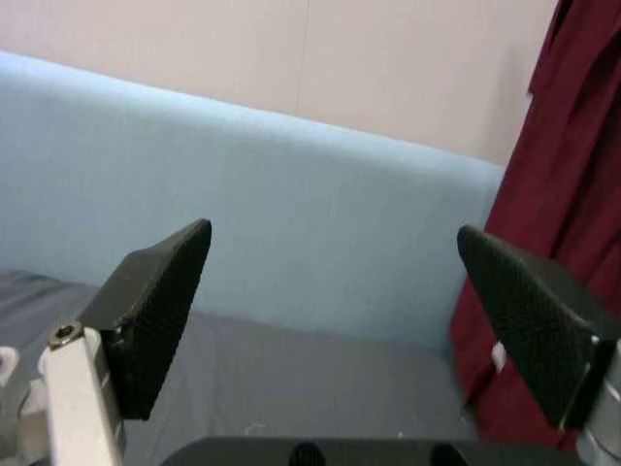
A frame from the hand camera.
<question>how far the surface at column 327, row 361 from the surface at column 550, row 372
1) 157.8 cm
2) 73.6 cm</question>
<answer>2</answer>
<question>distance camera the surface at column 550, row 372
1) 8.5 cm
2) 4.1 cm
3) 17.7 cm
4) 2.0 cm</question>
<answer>1</answer>
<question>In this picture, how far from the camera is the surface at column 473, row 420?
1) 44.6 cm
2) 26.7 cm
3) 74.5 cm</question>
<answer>3</answer>
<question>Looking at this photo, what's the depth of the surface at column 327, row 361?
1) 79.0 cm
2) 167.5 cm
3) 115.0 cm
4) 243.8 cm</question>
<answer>1</answer>
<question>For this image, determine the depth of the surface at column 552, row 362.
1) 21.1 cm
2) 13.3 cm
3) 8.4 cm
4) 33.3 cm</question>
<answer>3</answer>
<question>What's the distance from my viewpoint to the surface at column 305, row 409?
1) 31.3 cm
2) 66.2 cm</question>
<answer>2</answer>
